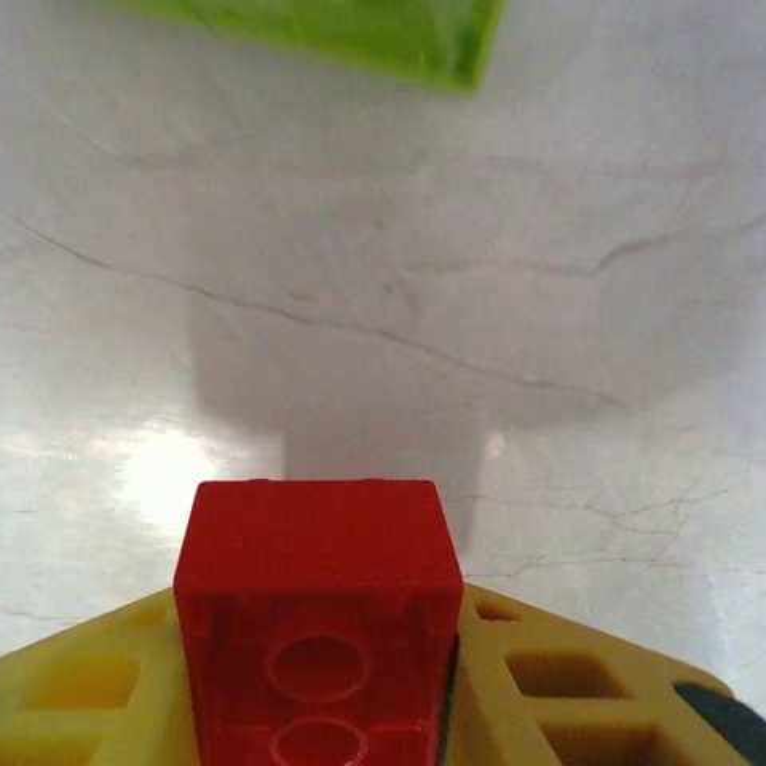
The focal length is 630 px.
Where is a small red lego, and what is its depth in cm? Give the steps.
Location: (316, 589)
Endpoints: (181, 623), (457, 623)
Apparent size = 457 - 181 = 276 px
Actual size ≈ 3.1 cm
Depth = focal length × actual size / apparent size = 630 × 3.1 / 276 = 7.1 cm
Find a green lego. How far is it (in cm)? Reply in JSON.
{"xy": [423, 40], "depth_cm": 8.1}
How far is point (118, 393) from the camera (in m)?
0.113
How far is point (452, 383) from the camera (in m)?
0.111
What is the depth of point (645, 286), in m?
0.103
